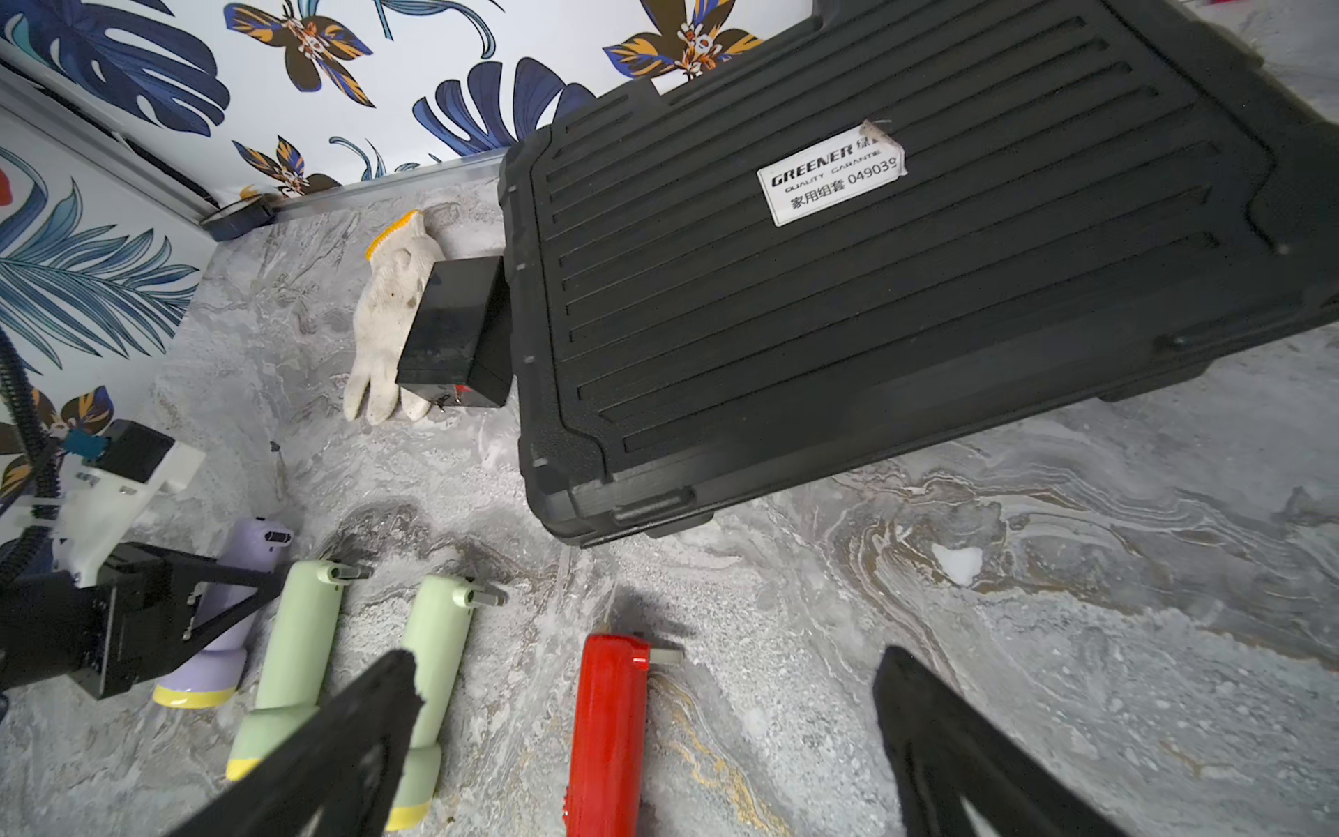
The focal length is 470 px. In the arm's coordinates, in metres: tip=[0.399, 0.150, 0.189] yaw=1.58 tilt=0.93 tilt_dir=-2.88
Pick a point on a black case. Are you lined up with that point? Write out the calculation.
Black case: at (1099, 236)
Spot straight below the gripper: (756, 654)
Error right in the image ≈ 0.159 m
Error up in the image ≈ 0.147 m
Image right, in the arm's axes = (cos(yaw), sin(yaw)) = (cos(1.58), sin(1.58)) = (-0.009, 1.000)
Image up, in the arm's axes = (-sin(yaw), cos(yaw)) = (-1.000, -0.009)
Move = error right × image right + error up × image up = 0.159 × (-0.009, 1.000) + 0.147 × (-1.000, -0.009) = (-0.148, 0.158) m
Goal = tip + move = (0.399, 0.150) + (-0.148, 0.158) = (0.251, 0.308) m
Distance to move = √((-0.148)² + 0.158²) = 0.216 m
Lined up (within 0.02 m)? 0.216 ≥ 0.02, so no
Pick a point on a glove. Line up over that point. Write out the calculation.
Glove: at (402, 254)
Spot straight below the gripper: (756, 654)
Error right in the image ≈ -0.291 m
Error up in the image ≈ 0.305 m
Image right, in the arm's axes = (cos(yaw), sin(yaw)) = (cos(1.58), sin(1.58)) = (-0.009, 1.000)
Image up, in the arm's axes = (-sin(yaw), cos(yaw)) = (-1.000, -0.009)
Move = error right × image right + error up × image up = -0.291 × (-0.009, 1.000) + 0.305 × (-1.000, -0.009) = (-0.302, -0.294) m
Goal = tip + move = (0.399, 0.150) + (-0.302, -0.294) = (0.097, -0.144) m
Distance to move = √((-0.302)² + (-0.294)²) = 0.421 m
Lined up before the move (within 0.02 m)? 0.421 ≥ 0.02, so no
